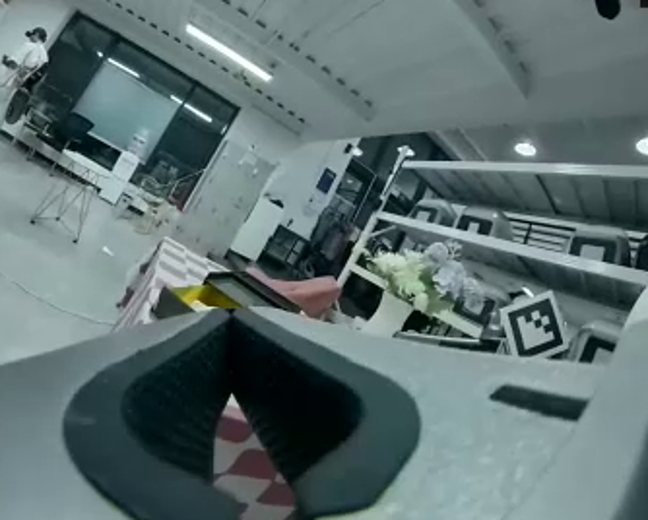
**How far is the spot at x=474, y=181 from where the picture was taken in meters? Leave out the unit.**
1.98

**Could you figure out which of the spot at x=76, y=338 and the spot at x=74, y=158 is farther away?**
spot at x=74, y=158

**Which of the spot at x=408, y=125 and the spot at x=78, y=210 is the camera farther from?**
spot at x=408, y=125

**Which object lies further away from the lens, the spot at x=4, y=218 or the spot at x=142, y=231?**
spot at x=142, y=231

